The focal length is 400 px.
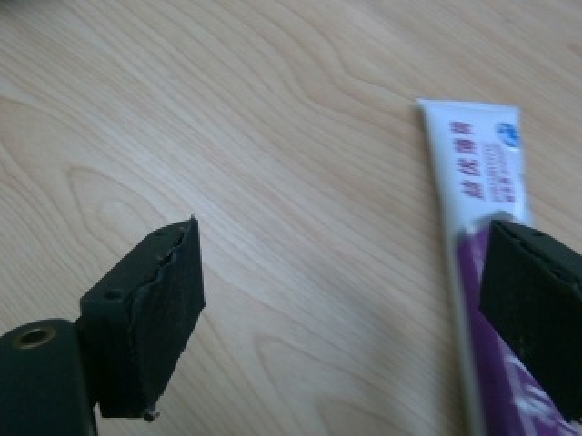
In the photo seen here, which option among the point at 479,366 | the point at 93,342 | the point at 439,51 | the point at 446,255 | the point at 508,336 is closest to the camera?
the point at 93,342

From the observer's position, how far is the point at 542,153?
6.88 inches

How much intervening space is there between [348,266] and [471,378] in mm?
54

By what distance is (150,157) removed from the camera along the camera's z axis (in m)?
0.161

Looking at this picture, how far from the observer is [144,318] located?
67mm

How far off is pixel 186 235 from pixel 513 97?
0.177 meters

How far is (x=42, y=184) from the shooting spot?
0.153m

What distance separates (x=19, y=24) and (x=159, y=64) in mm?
68

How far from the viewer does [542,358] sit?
0.242ft

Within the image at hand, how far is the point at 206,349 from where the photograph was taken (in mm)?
131

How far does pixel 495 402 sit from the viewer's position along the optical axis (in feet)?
0.357

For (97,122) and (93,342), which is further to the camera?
(97,122)

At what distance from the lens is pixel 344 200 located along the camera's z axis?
0.158 metres

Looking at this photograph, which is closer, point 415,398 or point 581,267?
point 581,267

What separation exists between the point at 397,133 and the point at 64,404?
157mm

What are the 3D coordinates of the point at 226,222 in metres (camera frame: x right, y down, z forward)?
(-0.024, 0.002, 0.151)

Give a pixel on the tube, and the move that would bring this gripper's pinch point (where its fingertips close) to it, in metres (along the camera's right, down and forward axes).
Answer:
[477, 171], offset (0.058, -0.026, 0.036)

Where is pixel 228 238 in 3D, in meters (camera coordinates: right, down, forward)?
(-0.023, 0.008, 0.148)
